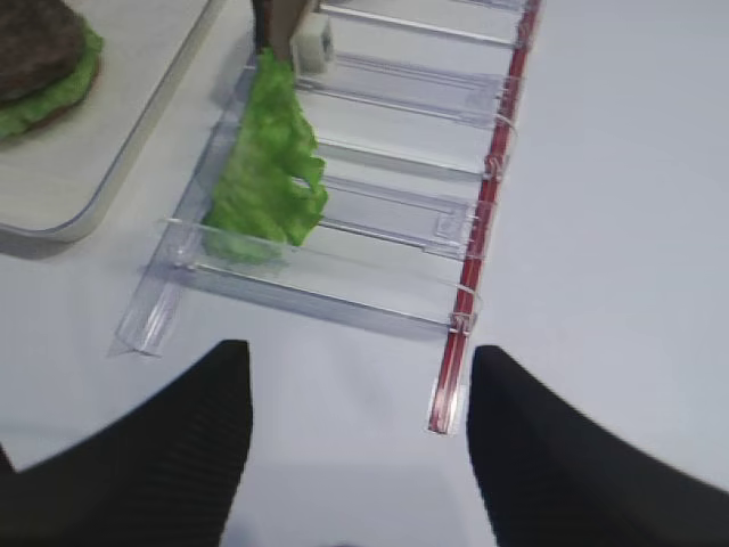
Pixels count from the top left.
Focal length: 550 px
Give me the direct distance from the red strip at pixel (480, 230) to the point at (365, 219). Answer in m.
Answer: 0.071 m
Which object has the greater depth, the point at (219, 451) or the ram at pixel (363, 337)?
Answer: The camera can't see the ram from here.
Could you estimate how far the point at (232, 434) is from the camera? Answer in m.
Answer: 0.105 m
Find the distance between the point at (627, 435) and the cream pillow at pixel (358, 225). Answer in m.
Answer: I can't find the cream pillow in this picture.
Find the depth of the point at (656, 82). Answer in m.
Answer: 0.386 m
